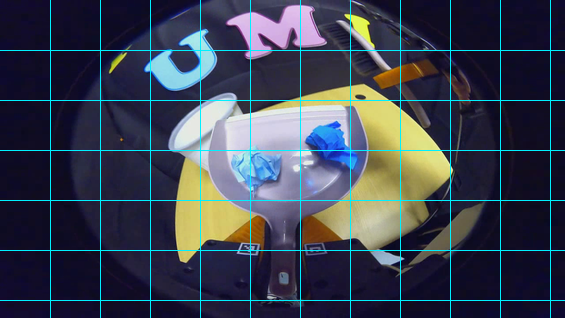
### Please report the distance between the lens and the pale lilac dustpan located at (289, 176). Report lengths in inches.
Roughly 5.9 inches.

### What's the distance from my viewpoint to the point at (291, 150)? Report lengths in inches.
Roughly 6.1 inches.

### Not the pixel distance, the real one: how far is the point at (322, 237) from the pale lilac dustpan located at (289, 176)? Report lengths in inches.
Roughly 3.2 inches.

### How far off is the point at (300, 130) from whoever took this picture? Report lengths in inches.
Roughly 6.0 inches.

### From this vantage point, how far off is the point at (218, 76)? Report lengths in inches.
Roughly 14.3 inches.

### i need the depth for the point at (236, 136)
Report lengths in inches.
Roughly 6.2 inches.

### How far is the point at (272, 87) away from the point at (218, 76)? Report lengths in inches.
Roughly 8.1 inches.

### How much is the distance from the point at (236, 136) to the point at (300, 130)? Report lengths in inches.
Roughly 3.0 inches.

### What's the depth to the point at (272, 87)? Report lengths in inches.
Roughly 17.8 inches.

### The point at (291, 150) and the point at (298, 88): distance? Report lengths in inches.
Roughly 17.2 inches.

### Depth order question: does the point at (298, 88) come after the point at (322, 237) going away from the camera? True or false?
True.

